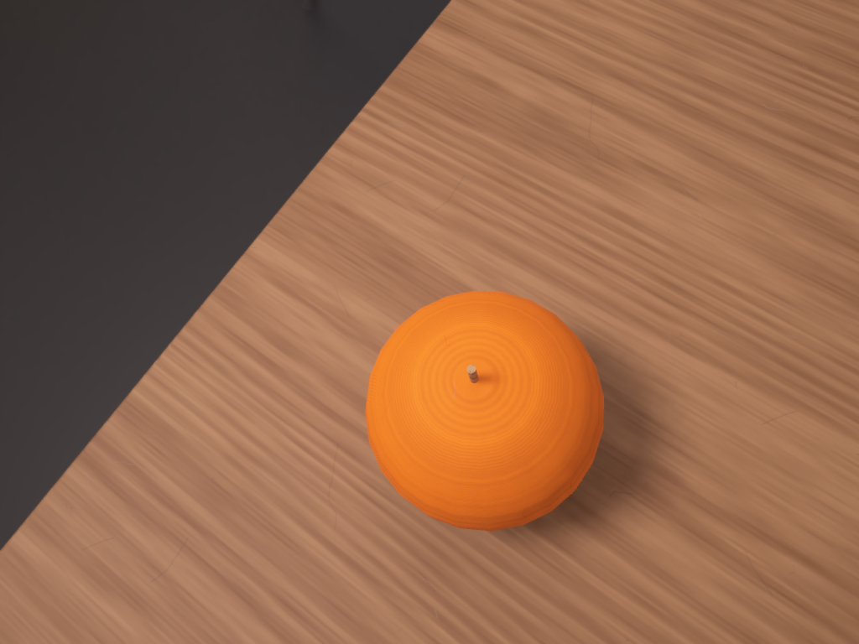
- pixel (x=142, y=297) depth (centimetres): 119.3
- pixel (x=384, y=376) distance from lens (centimetres): 22.7
- pixel (x=426, y=490) camera distance (centimetres): 21.9
- pixel (x=484, y=433) camera distance (centimetres): 20.9
- sensor-to-pixel (x=507, y=213) distance (centimetres): 30.9
- pixel (x=452, y=488) distance to camera (centimetres): 21.4
- range to pixel (x=393, y=404) (centimetres): 22.0
